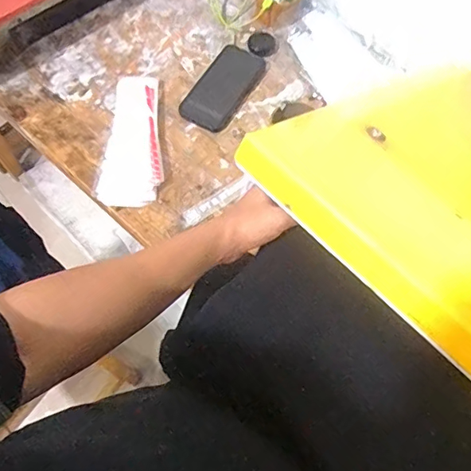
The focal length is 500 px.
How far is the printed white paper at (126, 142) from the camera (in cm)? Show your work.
Opposite edges: (151, 77), (124, 207)
Actual size across the view ~ 21.0 cm
Apparent size = sqrt((151 - 124)**2 + (207 - 77)**2) = 133 px
Depth = focal length * actual size / apparent size = 500 * 21.0 / 133 = 78.9 cm
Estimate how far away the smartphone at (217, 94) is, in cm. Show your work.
Opposite edges: (250, 52), (196, 125)
Actual size across the view ~ 15.4 cm
Apparent size = sqrt((250 - 196)**2 + (125 - 52)**2) = 91 px
Depth = focal length * actual size / apparent size = 500 * 15.4 / 91 = 84.6 cm
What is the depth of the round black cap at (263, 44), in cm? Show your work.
Opposite edges: (247, 44), (277, 45)
Actual size across the view ~ 5.3 cm
Apparent size = sqrt((277 - 247)**2 + (45 - 44)**2) = 30 px
Depth = focal length * actual size / apparent size = 500 * 5.3 / 30 = 88.3 cm
